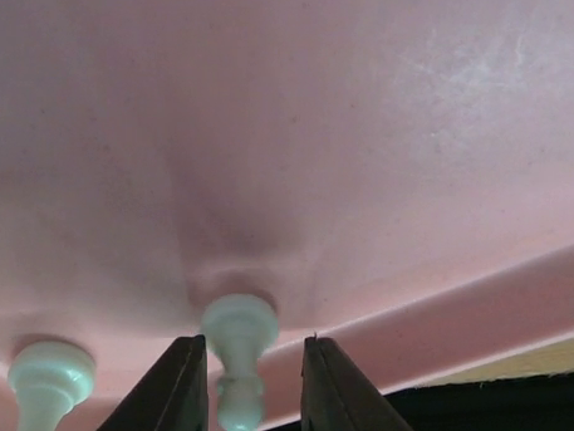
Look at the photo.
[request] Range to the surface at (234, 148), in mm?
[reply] roughly 77 mm
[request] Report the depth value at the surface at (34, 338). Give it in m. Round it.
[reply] roughly 0.10 m
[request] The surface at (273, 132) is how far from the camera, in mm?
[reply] roughly 75 mm
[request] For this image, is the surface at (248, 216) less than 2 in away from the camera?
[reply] no
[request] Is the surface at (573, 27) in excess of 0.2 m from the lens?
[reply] no
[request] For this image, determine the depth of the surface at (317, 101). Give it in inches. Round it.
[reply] roughly 3 in
